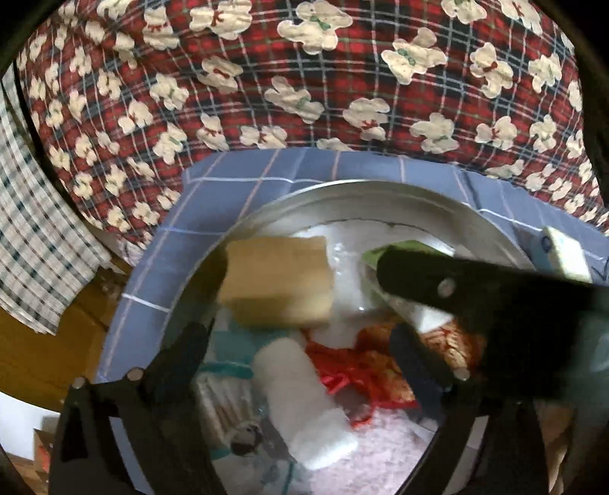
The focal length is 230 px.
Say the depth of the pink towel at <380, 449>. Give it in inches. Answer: roughly 3.6 inches
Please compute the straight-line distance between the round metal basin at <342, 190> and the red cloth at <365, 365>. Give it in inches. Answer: roughly 5.0 inches
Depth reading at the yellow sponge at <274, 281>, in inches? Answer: roughly 4.9 inches
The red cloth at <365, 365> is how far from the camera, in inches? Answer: roughly 4.9 inches
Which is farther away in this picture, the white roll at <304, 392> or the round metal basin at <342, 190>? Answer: the round metal basin
